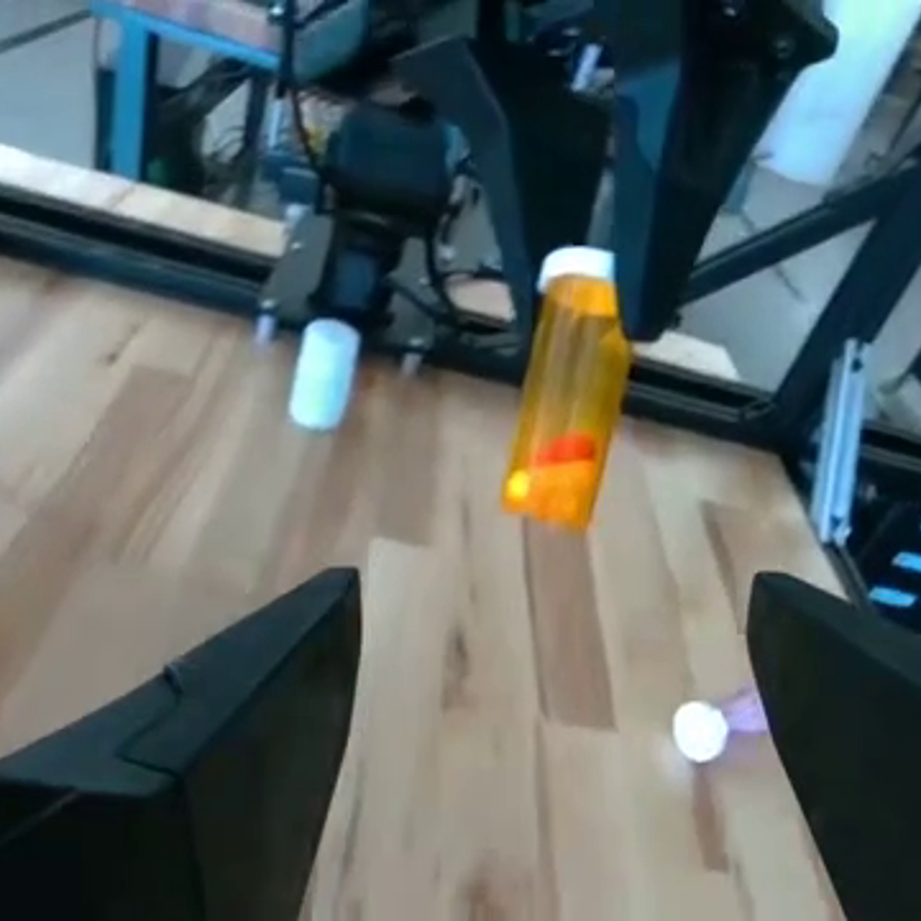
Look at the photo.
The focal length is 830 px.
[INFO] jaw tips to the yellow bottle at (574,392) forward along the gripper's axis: 0.067m
